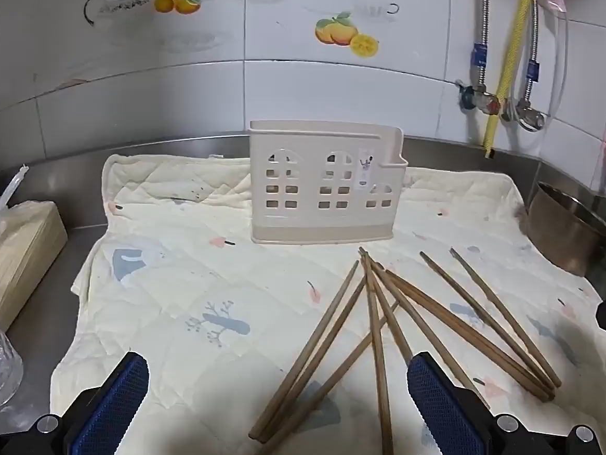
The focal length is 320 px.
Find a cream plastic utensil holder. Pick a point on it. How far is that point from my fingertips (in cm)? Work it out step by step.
Where the fingertips would meet: pixel (278, 348), depth ≈ 13.1 cm
Cream plastic utensil holder: pixel (325, 184), depth ≈ 35.7 cm
Ahead = object depth − fingertip depth = 35.7 − 13.1 = 22.6 cm
Right of the fingertips ≈ 5.4 cm
Down from the fingertips ≈ -12.7 cm
Straight-line distance = √(ahead² + right² + down²) = √(22.6² + 5.4² + (-12.7)²) = 26.5 cm
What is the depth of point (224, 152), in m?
0.42
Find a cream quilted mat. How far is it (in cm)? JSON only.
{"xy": [198, 303], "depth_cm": 30.8}
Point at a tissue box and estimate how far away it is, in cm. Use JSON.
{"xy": [26, 251], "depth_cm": 30.8}
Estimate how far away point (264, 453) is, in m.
0.19
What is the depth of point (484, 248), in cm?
40.7
